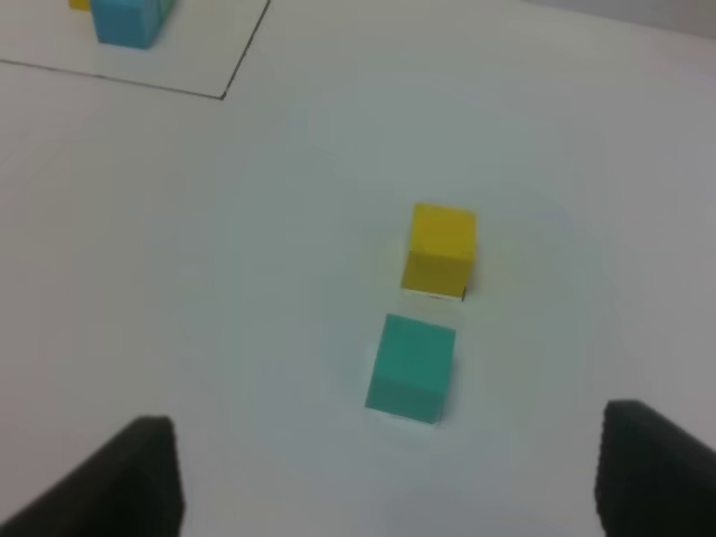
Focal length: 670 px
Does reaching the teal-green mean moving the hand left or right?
Right, that's it.
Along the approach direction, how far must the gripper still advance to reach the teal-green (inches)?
That'd be 8.4 inches.
